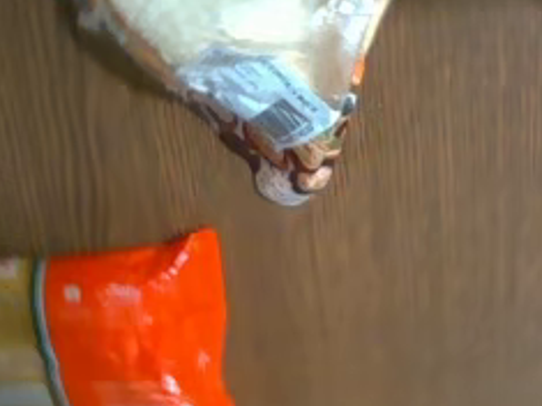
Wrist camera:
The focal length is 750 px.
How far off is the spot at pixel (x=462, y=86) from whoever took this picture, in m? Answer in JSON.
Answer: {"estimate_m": 0.271}
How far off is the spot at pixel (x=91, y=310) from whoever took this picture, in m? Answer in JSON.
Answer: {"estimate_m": 0.290}
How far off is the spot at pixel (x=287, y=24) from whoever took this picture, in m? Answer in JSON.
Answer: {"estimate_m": 0.225}
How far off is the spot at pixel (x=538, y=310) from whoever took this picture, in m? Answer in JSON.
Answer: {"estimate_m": 0.301}
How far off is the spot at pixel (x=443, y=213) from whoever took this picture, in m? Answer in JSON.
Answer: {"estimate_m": 0.290}
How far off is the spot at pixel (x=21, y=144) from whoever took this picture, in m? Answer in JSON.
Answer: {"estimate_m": 0.296}
